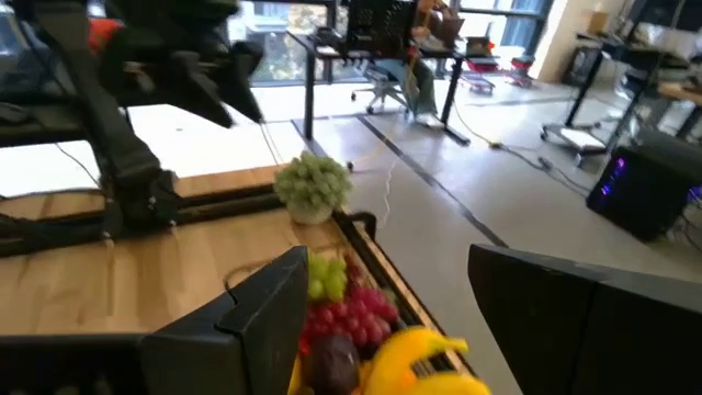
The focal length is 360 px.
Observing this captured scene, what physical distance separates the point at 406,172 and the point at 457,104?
71.93 inches

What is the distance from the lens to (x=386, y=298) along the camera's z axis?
44.2 cm

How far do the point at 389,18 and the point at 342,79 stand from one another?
1782mm

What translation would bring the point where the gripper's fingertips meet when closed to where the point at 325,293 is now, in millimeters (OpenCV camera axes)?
(-50, 92, 304)

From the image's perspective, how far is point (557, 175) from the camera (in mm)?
3010

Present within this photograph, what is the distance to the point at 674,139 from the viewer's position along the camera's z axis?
2.481 meters

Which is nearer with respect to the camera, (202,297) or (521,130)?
(202,297)

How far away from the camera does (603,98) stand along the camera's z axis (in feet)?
14.994

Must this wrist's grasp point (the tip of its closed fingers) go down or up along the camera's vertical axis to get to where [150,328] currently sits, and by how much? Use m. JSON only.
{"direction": "down", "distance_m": 0.172}

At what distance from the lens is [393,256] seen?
195.4cm

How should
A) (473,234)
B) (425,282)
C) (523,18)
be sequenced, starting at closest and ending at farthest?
1. (425,282)
2. (473,234)
3. (523,18)

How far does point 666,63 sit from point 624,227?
1.339 m

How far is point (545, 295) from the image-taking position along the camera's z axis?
0.231 feet

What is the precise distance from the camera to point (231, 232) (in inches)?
27.89

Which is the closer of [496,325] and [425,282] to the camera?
[496,325]

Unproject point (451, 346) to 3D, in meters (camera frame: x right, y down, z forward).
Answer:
(0.106, 0.170, 0.408)

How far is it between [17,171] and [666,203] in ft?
9.911

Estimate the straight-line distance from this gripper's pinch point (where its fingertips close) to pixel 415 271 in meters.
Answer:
1.832

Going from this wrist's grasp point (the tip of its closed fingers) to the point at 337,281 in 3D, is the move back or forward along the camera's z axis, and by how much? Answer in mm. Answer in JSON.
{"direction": "forward", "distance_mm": 306}

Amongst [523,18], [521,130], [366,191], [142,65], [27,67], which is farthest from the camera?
[523,18]

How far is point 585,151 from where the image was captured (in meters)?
3.161

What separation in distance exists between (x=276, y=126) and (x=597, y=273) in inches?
127.88

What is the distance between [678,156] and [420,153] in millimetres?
1720

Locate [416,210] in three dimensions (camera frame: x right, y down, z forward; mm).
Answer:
(377, 77, 2351)

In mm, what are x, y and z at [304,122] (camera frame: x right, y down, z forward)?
(-491, -684, 3208)

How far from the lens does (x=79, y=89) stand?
0.551m

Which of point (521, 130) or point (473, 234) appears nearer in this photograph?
point (473, 234)
